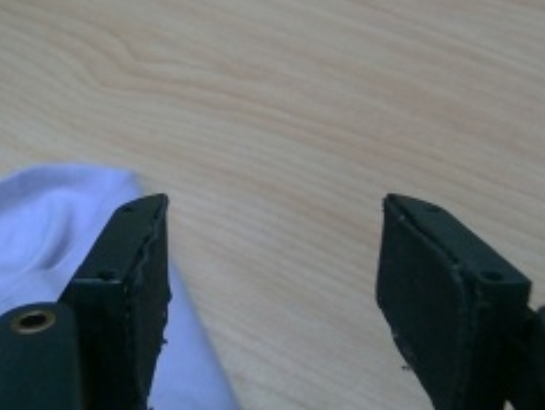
I want to know how far pixel x=461, y=162 is from the camera. Tell me briefly. Roughly 0.219 m from the viewpoint.
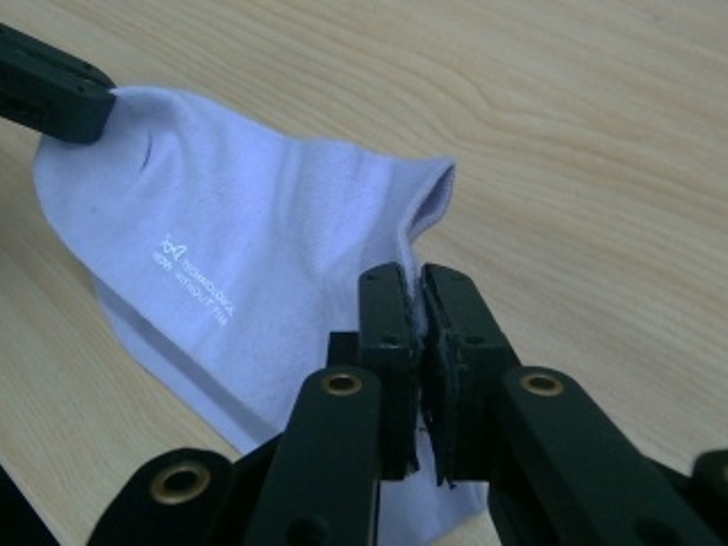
I want to know how far pixel x=244, y=133 is from the camera. Tell me briefly. Roughly 0.185 m from the viewpoint.
